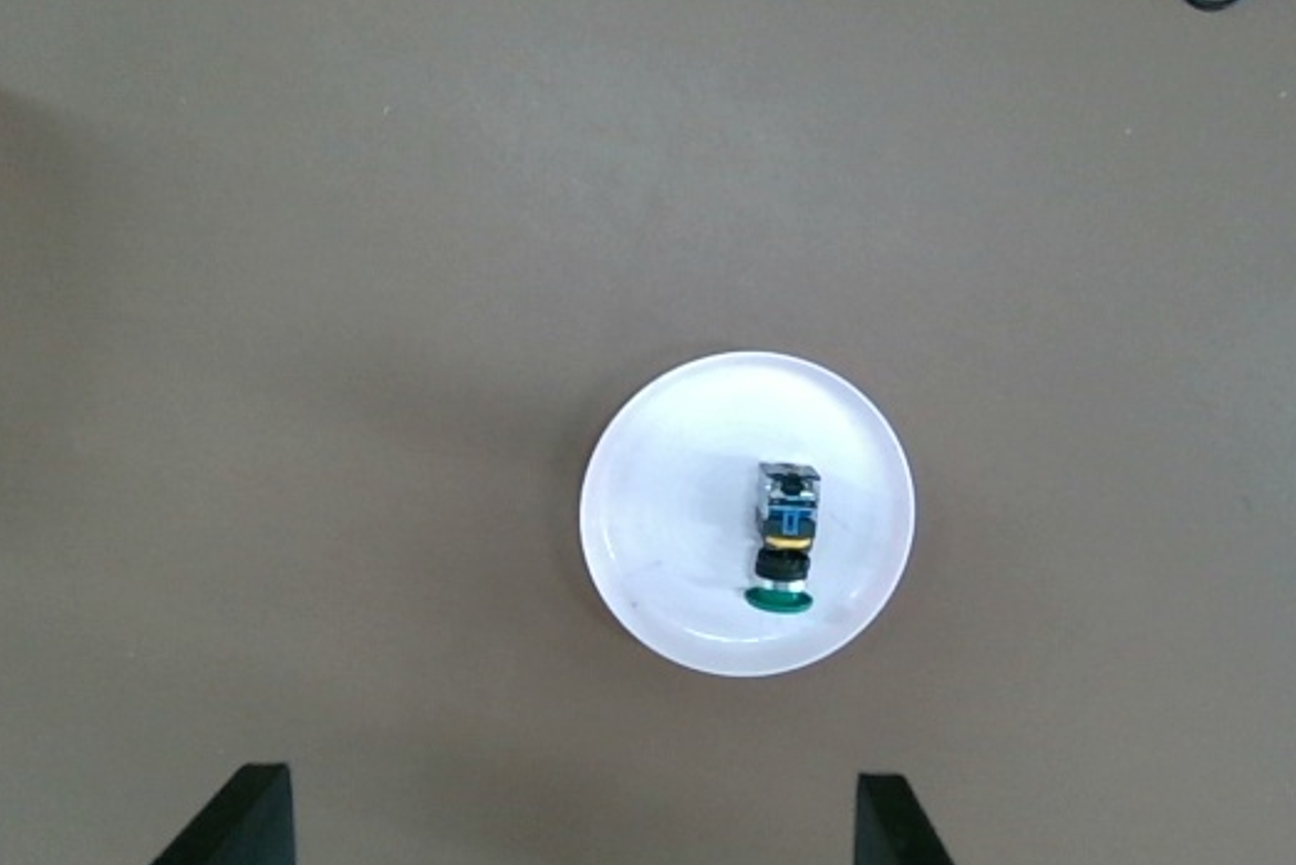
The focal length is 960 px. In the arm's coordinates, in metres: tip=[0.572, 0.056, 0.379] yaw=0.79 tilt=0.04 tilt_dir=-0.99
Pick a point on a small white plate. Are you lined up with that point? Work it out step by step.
Small white plate: at (675, 464)
Where the gripper would land: (624, 448)
Error right in the image ≈ 0.029 m
Error up in the image ≈ -0.009 m
Image right, in the arm's axes = (cos(yaw), sin(yaw)) = (cos(0.79), sin(0.79)) = (0.704, 0.710)
Image up, in the arm's axes = (-sin(yaw), cos(yaw)) = (-0.710, 0.704)
Move = error right · image right + error up · image up = 0.029 · (0.704, 0.710) + (-0.009) · (-0.710, 0.704) = (0.027, 0.014) m
Target = tip + move = (0.572, 0.056) + (0.027, 0.014) = (0.599, 0.070) m
Length of the move = √(0.027² + 0.014²) = 0.030 m
Lined up (within 0.02 m)? 0.030 ≥ 0.02, so no
